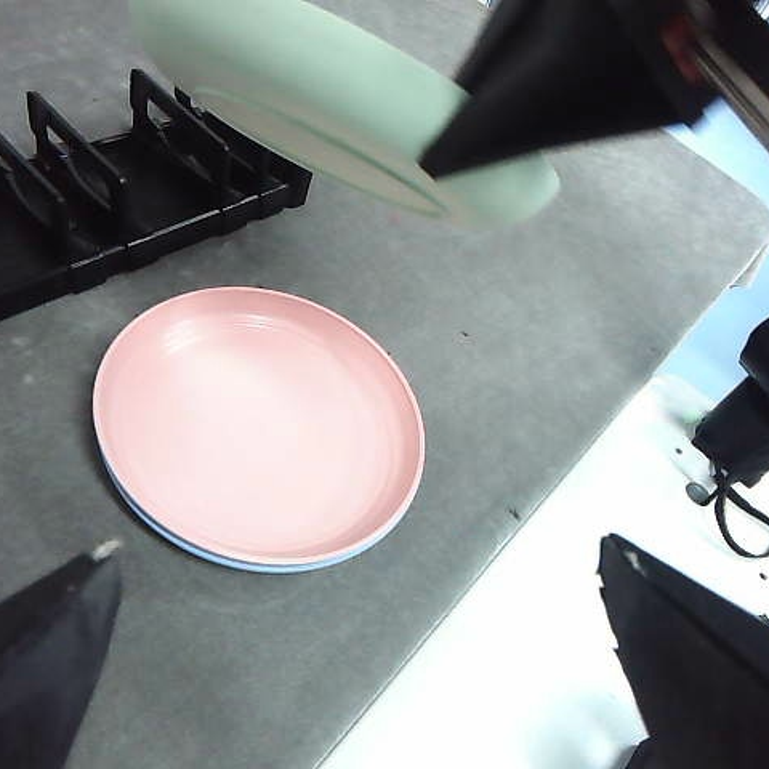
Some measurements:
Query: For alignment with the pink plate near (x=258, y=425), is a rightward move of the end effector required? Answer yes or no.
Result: No.
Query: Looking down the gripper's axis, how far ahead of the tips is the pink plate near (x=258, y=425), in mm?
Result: ~322 millimetres.
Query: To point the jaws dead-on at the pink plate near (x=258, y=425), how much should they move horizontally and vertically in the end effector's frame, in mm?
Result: 67 millimetres to the left, 116 millimetres down.
